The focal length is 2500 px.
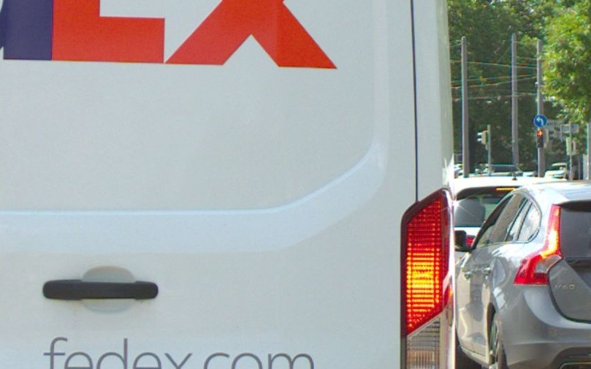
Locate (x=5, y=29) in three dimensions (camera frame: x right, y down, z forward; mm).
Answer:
(-600, -319, 5169)

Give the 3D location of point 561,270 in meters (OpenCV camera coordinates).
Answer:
(1.62, 0.52, 15.35)

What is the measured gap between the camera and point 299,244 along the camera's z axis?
17.0ft

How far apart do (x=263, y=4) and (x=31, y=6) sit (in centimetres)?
48

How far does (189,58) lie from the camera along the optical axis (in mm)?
5188

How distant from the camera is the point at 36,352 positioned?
512 cm

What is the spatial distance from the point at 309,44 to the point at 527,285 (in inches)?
403

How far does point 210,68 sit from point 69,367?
68 centimetres

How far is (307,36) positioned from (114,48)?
0.41 m

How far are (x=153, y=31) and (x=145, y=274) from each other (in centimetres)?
50

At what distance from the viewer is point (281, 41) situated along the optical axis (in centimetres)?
523

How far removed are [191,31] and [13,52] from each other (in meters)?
0.37

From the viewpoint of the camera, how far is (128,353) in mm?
5108

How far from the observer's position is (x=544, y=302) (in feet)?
50.3

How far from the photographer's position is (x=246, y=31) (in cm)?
518

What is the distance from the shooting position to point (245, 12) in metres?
5.21

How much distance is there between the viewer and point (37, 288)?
512 centimetres

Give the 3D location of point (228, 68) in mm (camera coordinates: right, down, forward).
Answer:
(-139, -239, 5184)
